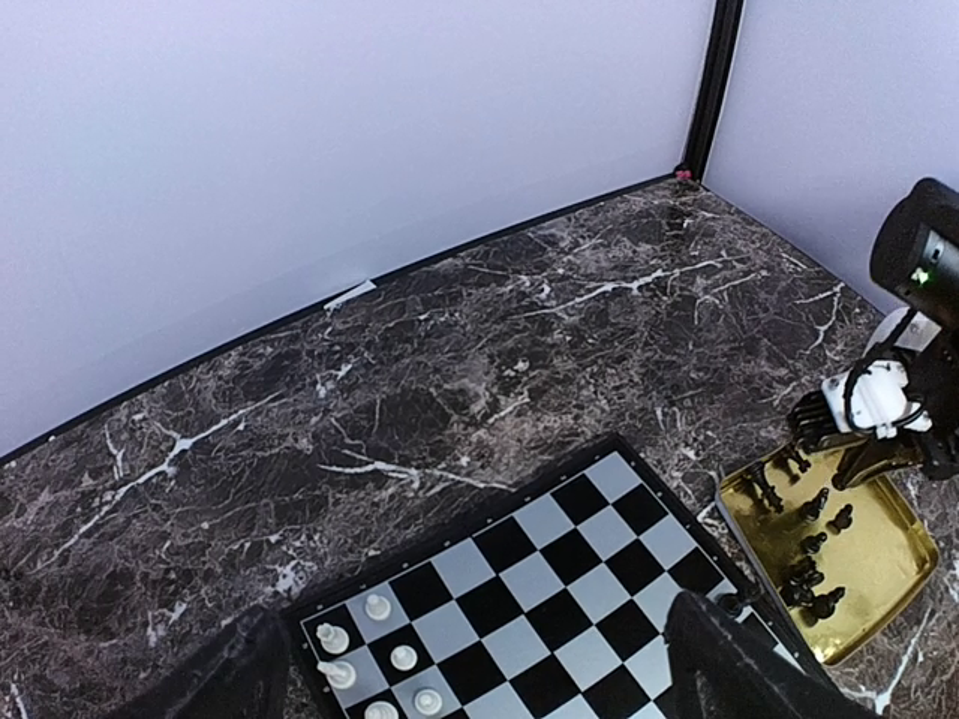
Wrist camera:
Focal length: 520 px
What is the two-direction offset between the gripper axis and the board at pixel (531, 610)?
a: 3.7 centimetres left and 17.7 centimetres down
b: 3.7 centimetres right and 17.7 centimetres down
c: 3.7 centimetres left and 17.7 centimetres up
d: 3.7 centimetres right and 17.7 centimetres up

b

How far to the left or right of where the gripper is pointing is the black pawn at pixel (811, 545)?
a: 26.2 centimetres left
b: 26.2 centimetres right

b

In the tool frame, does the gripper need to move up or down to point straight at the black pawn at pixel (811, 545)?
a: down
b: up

a

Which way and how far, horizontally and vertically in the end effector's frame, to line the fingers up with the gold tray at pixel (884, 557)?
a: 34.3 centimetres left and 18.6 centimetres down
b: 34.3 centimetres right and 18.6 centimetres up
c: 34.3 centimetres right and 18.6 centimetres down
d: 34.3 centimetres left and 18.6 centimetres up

c

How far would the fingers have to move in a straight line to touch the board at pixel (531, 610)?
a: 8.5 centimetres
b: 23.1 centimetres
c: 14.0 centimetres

b

